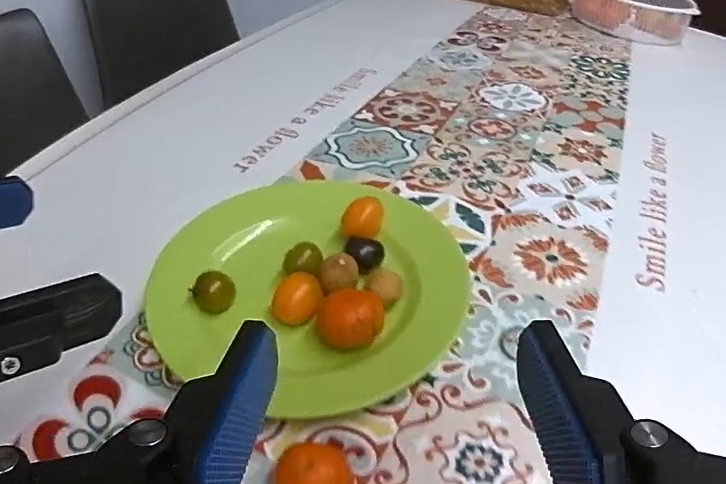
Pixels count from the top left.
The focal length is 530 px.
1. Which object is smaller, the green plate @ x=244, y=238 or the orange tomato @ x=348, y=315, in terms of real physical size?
the orange tomato
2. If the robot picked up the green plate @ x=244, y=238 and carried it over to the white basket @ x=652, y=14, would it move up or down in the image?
up
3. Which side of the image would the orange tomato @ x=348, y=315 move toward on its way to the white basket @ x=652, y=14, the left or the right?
right
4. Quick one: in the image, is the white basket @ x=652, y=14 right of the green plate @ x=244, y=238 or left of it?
right
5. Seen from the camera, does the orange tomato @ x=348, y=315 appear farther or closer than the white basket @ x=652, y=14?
closer
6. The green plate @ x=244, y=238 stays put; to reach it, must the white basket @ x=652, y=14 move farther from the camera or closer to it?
closer
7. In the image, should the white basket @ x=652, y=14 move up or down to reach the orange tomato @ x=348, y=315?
down
